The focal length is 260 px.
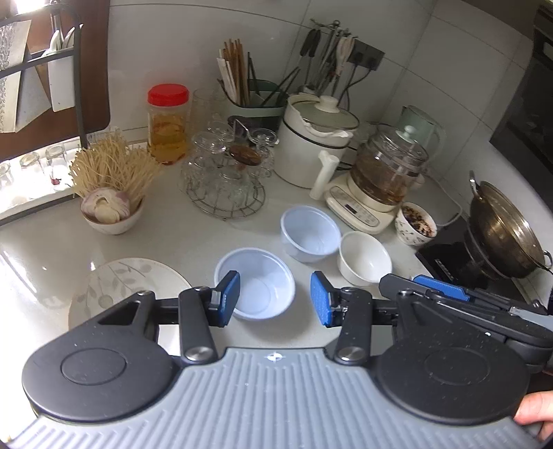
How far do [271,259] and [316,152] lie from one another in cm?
27.0

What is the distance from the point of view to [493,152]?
71.7 centimetres

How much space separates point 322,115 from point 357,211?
0.756ft

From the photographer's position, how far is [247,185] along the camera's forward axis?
0.47 m

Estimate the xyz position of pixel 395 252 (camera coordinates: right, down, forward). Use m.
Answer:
(0.290, 0.087, 0.577)

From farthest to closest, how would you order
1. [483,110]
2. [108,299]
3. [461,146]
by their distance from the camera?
[461,146] → [483,110] → [108,299]

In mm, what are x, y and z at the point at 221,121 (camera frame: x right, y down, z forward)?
(-115, -201, 512)

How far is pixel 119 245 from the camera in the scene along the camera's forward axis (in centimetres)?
38.4

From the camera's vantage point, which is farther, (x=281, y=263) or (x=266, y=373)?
(x=281, y=263)

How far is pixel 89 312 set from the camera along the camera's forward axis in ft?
0.86

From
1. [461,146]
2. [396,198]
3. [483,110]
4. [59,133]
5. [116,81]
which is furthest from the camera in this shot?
[461,146]

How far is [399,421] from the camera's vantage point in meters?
0.04

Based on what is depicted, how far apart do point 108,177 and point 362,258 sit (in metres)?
0.51

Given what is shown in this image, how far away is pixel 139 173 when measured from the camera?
1.245 ft

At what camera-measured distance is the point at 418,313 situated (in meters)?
0.08

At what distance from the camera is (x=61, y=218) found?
369mm

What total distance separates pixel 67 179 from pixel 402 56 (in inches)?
47.98

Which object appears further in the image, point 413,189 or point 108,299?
point 413,189

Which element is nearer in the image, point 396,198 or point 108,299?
point 108,299

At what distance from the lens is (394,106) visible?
102.6cm

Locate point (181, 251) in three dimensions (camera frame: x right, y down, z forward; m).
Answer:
(-0.160, 0.060, 0.419)

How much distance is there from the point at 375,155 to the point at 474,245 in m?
0.42

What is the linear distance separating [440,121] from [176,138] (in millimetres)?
1001
